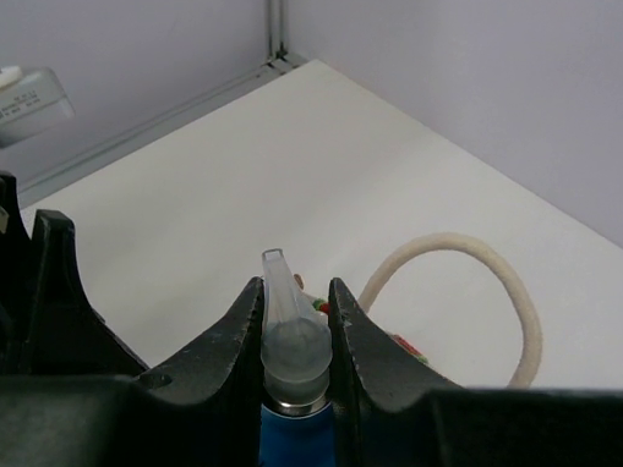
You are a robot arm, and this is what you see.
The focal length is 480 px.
Input: Answer this for the image: the point at <376, 361> closer to the camera than the point at <280, 42>?
Output: Yes.
Input: How far back from the lens is the point at <320, 418>?
Output: Somewhere near 14.7 cm.
Input: At what distance from the camera does the point at <351, 164> appear?
Output: 65.6 cm.
Input: In the actual world, the point at <376, 361> is how far from the point at <535, 257>?
Output: That's roughly 54.9 cm.
Input: Say the depth of the point at <535, 257>.
Output: Roughly 57.2 cm.
